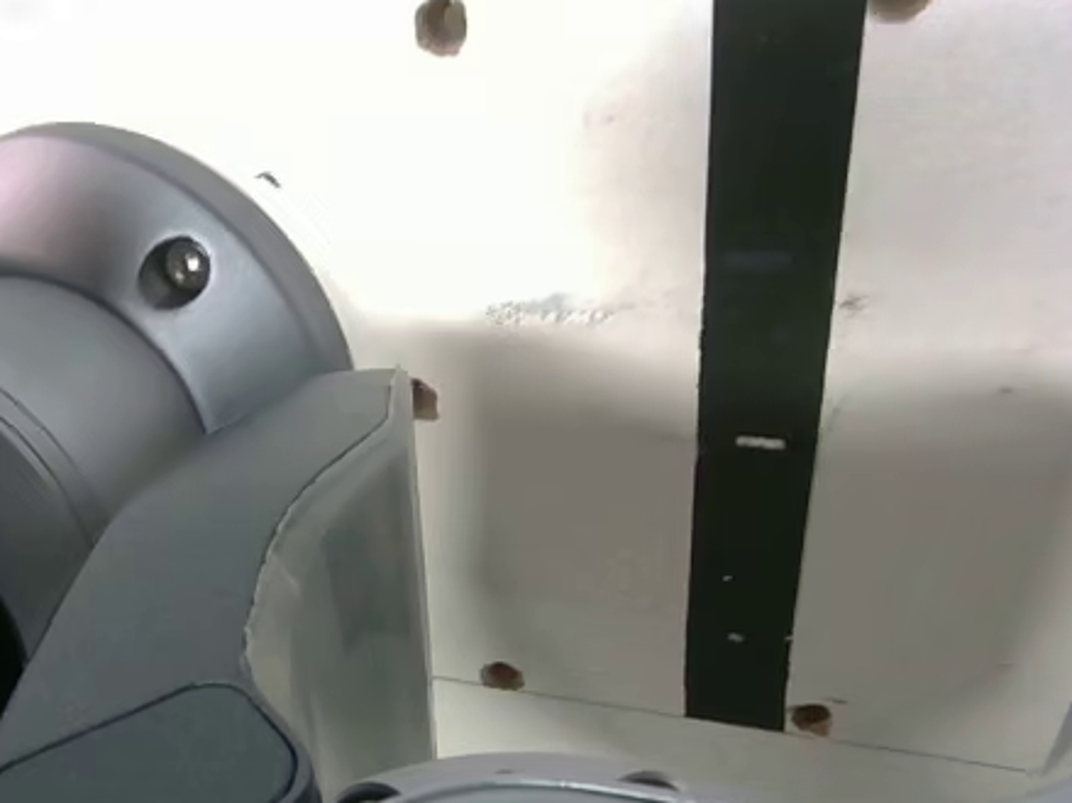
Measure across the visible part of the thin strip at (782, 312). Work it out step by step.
True size ~ 2.0 cm
Endpoints: (705, 304), (831, 318)
Size in the image = sqrt((831 - 705)**2 + (318 - 304)**2) = 127 px
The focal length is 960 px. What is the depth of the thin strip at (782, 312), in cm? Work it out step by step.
Distance from the camera = focal length * true size / size in the image = 960 * 2.0 / 127 = 15.1 cm
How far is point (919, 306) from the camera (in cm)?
14.6
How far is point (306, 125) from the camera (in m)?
0.16
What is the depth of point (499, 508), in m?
0.19
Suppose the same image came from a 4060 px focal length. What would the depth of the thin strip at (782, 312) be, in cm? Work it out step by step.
Distance from the camera = focal length * true size / size in the image = 4060 * 2.0 / 127 = 63.9 cm
